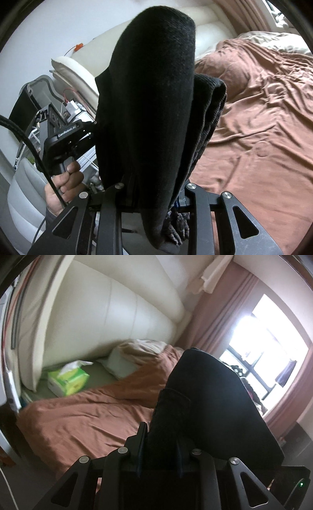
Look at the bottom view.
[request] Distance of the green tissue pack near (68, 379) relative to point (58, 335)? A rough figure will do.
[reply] 6 inches.
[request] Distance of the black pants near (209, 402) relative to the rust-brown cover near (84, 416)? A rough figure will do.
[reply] 14 inches.
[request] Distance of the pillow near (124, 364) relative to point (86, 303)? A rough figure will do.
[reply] 12 inches.
